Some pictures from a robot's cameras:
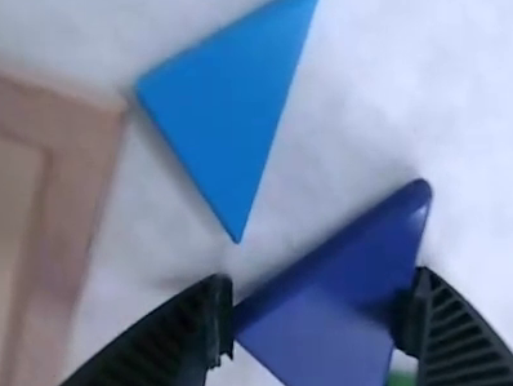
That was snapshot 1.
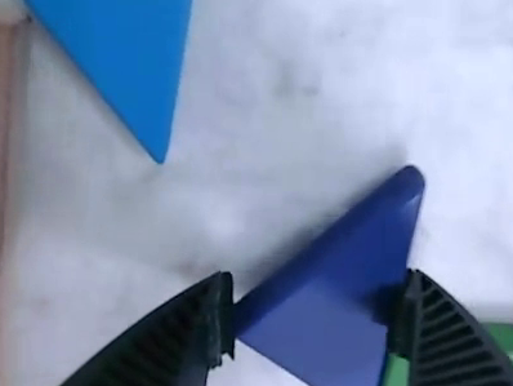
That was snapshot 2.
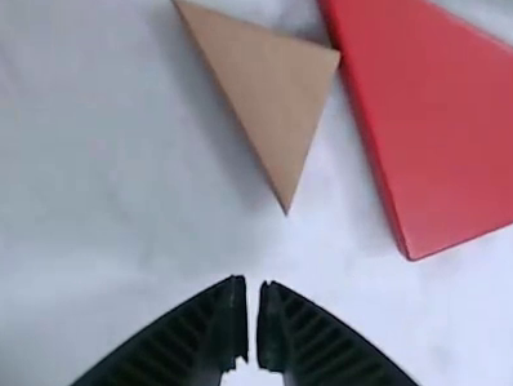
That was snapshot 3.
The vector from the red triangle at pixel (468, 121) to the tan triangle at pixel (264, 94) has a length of 1.7 in.
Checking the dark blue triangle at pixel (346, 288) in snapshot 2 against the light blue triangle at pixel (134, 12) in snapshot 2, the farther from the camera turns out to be the dark blue triangle.
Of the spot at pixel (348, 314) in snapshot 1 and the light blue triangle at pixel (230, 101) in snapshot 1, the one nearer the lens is the light blue triangle at pixel (230, 101) in snapshot 1.
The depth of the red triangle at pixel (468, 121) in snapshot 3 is 4.8 in.
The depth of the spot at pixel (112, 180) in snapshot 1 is 4.6 in.
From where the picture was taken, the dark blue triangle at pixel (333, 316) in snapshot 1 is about 4.5 in away.
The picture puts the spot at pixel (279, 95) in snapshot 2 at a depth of 4.2 in.
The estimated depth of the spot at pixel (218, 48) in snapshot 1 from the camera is 3.6 in.
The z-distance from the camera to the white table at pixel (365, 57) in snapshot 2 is 4.0 in.
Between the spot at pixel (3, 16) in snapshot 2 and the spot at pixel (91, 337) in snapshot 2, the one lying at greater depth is the spot at pixel (91, 337) in snapshot 2.
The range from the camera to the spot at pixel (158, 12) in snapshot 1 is 3.9 in.
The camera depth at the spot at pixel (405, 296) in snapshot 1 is 4.5 in.
